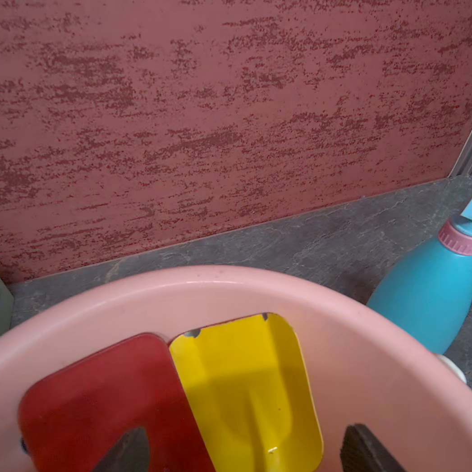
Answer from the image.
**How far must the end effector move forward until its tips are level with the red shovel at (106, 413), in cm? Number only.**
3.1

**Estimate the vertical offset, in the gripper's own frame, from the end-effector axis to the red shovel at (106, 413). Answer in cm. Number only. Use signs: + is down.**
2.7

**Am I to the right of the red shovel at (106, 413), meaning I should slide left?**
yes

